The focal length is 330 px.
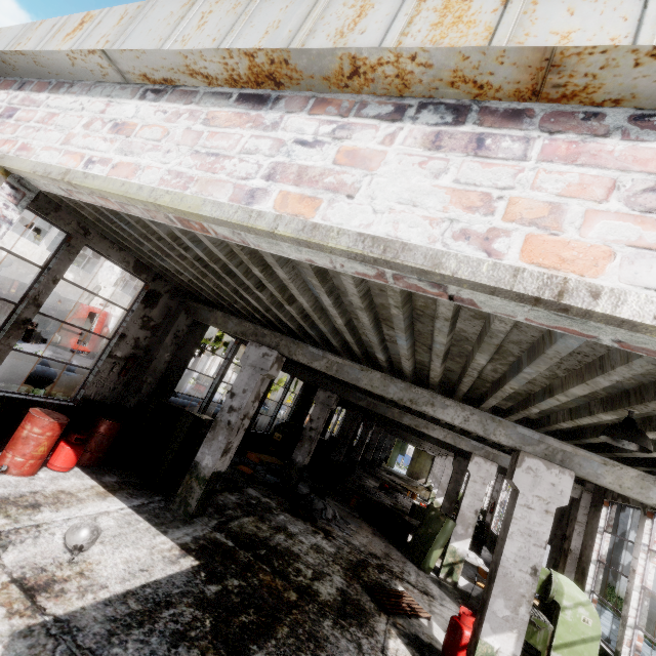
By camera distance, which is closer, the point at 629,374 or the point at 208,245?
the point at 629,374

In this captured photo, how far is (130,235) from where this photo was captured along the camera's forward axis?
601cm

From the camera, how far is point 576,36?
1.38 metres

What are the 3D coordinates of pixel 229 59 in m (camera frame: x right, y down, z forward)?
(-0.64, -1.74, 2.12)

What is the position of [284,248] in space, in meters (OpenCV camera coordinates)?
(-0.26, -0.47, 1.94)

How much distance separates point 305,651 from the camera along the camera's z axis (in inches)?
185

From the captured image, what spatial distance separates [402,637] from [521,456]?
13.4ft

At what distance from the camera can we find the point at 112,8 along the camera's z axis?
9.00ft

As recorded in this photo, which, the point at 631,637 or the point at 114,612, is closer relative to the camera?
the point at 114,612

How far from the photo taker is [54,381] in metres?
8.72

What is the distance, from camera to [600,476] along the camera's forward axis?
17.7 feet

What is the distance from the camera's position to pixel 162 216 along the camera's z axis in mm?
2330

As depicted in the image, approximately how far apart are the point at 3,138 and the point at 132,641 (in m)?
5.31

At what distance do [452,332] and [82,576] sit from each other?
5.64 metres

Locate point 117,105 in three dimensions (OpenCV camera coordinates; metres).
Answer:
(-1.70, -1.80, 2.65)

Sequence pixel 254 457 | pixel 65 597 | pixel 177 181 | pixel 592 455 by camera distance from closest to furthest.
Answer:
pixel 177 181, pixel 65 597, pixel 592 455, pixel 254 457

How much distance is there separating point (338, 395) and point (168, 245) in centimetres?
918

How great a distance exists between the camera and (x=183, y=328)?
9094 millimetres

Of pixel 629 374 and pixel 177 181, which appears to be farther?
pixel 629 374

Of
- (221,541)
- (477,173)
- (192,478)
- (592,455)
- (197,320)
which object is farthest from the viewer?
(197,320)

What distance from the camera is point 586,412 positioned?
4.38 metres

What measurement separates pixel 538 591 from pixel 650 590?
6.83ft

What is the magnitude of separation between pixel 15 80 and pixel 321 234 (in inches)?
163
